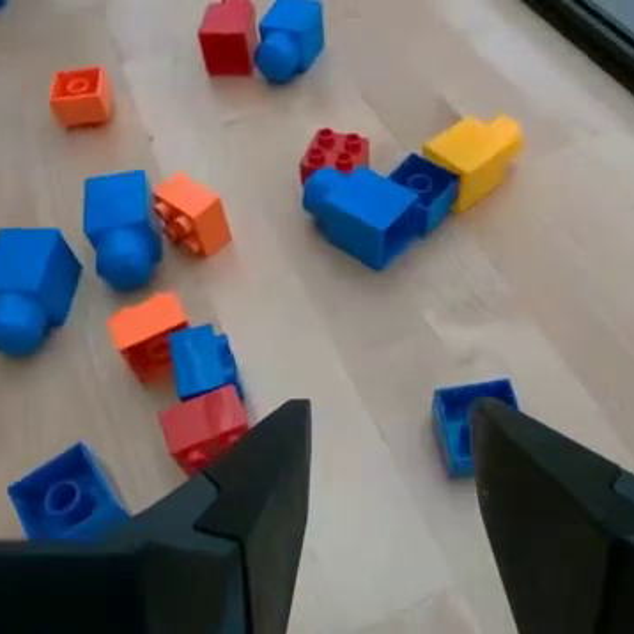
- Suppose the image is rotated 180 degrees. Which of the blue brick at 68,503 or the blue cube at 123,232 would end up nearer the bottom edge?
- the blue cube
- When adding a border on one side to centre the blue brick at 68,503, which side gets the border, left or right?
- left
